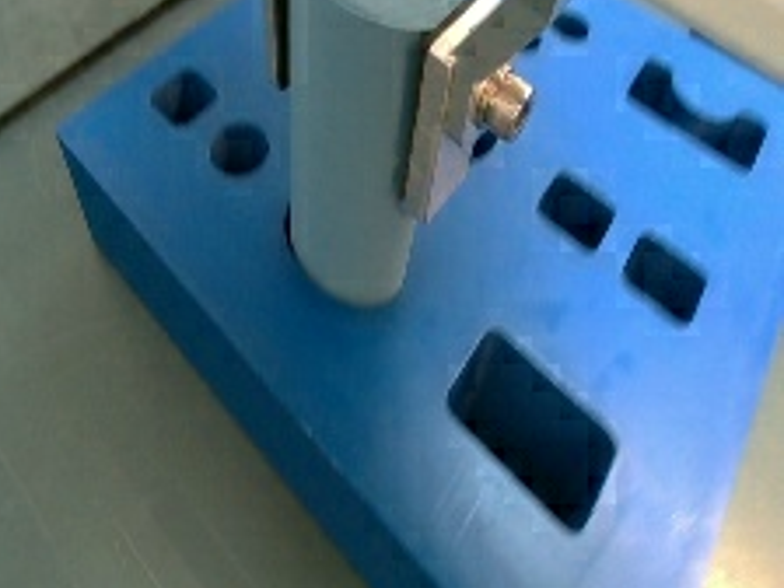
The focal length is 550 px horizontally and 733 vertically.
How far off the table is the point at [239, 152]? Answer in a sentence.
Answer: It's 1.5 inches up.
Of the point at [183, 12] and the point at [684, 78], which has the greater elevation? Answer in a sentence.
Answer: The point at [684, 78] is higher.
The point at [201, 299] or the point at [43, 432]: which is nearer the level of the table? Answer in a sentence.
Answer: It's the point at [43, 432].
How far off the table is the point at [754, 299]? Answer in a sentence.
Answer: It's 1.9 inches up.
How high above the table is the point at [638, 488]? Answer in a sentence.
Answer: It's 1.9 inches up.
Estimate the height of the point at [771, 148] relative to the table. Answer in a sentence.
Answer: It's 1.9 inches up.
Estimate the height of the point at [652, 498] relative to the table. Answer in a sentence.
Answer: It's 1.9 inches up.
